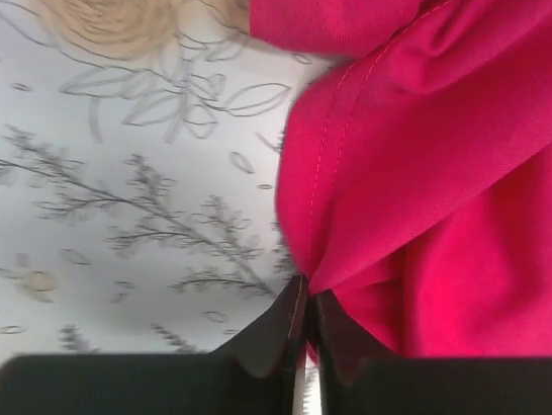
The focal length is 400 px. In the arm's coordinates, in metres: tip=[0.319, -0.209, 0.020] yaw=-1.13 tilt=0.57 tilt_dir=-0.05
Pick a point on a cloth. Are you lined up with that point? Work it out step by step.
Cloth: pixel (460, 186)
Going straight down, the gripper lands at: (308, 288)
Gap right in the picture ≈ 0.044 m
Gap up in the picture ≈ 0.041 m
Picture right, in the arm's axes = (cos(yaw), sin(yaw)) = (cos(-1.13), sin(-1.13)) = (0.427, -0.904)
Picture up, in the arm's axes = (-sin(yaw), cos(yaw)) = (0.904, 0.427)
Move = gap right × picture right + gap up × picture up = 0.044 × (0.427, -0.904) + 0.041 × (0.904, 0.427) = (0.056, -0.022) m
Goal = tip + move = (0.319, -0.209) + (0.056, -0.022) = (0.375, -0.231) m
Length of the move = √(0.056² + (-0.022)²) = 0.060 m
Lined up (within 0.02 m)? 0.060 ≥ 0.02, so no
